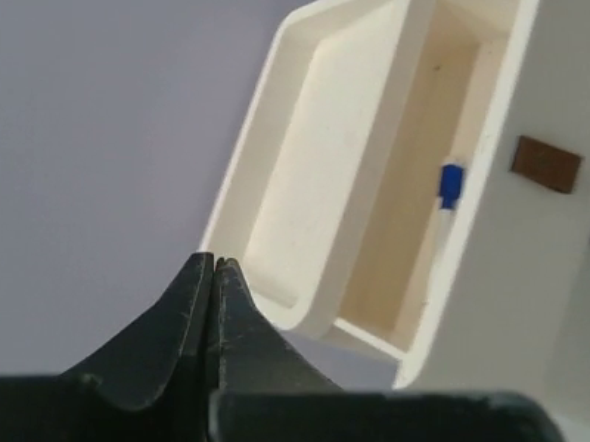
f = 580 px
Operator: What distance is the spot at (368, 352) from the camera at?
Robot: Depth: 39.6 centimetres.
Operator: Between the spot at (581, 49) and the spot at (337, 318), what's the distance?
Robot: The distance is about 21.0 centimetres.
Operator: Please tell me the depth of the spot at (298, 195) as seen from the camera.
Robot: About 46.8 centimetres from the camera.
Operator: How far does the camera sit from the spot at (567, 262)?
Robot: Somewhere near 31.7 centimetres.
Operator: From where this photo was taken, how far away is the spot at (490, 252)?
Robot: 30.1 centimetres.
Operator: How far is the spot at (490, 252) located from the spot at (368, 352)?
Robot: 12.9 centimetres or so.
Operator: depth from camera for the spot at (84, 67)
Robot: 49.6 centimetres from the camera.
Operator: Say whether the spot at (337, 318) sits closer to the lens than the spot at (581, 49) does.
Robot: Nope
